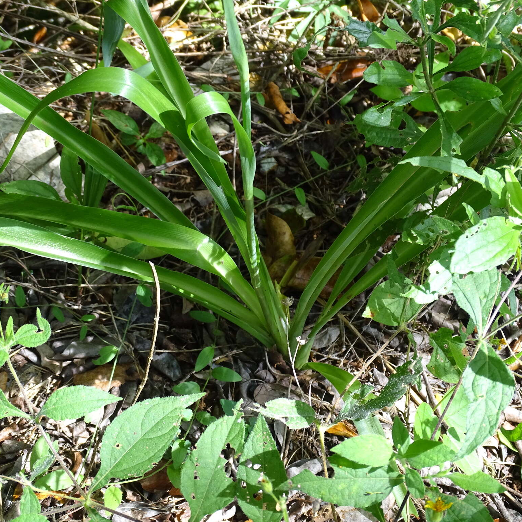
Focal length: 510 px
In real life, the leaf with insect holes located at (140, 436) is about 111 millimeters long.
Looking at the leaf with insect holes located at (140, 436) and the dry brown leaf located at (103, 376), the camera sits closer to the leaf with insect holes.
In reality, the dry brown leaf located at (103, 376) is 26 millimeters wide.
